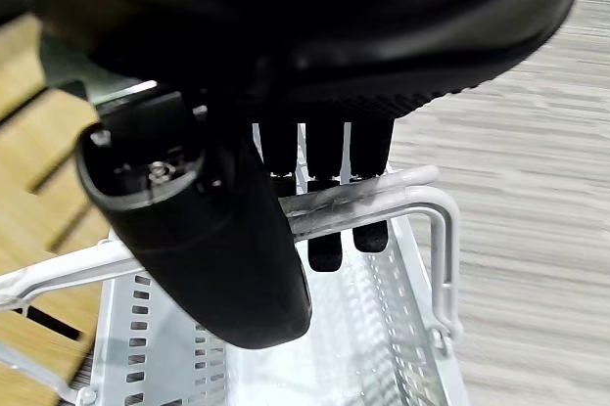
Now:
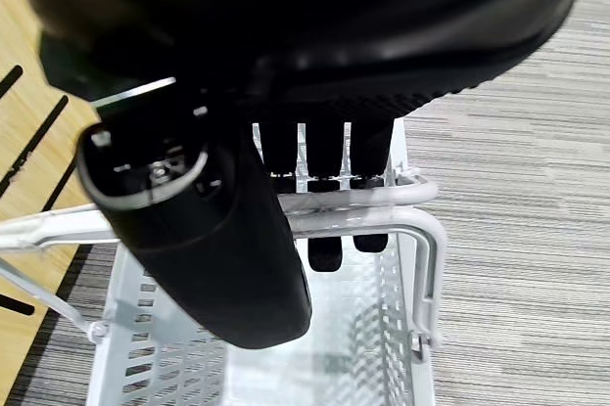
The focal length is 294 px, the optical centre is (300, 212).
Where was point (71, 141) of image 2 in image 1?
hidden
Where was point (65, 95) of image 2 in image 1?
hidden
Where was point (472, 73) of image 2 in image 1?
on the gripper
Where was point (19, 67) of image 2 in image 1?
hidden
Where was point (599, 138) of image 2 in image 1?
out of view
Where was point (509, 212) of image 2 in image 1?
[576, 275]
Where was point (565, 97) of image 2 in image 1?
out of view
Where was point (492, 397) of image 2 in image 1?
out of view
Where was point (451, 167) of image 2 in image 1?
[508, 222]
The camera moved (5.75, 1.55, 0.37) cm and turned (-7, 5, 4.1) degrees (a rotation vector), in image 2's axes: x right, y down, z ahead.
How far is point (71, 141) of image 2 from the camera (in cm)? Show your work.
In image 1: hidden, so can't triangulate
Estimated depth ≈ 58.0 cm
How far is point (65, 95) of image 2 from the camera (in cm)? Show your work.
In image 1: hidden, so can't triangulate
Estimated depth ≈ 55.6 cm
